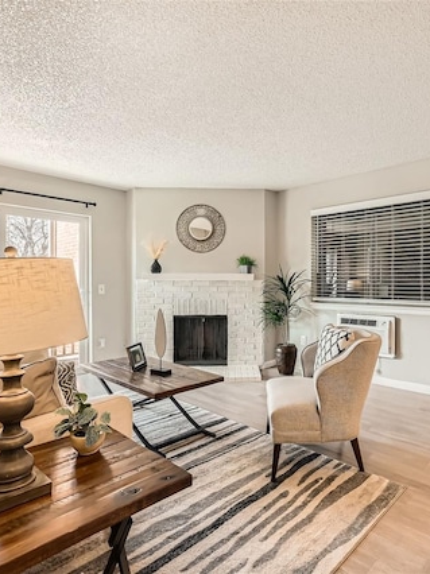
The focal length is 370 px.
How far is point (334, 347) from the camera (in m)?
2.65
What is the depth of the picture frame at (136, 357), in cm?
293.9
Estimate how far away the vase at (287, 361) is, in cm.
443.0
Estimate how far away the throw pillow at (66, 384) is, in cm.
193.8
